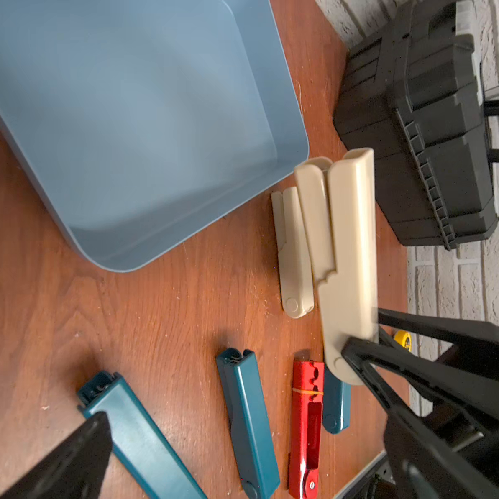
What's the left/right, up/down, in/out move that gets the jaws onto the shallow light blue plastic tray @ (139, 96), in inches? Leave out the unit. Use signs: + is right and down and forward.
Answer: [-3.6, -3.7, 7.6]
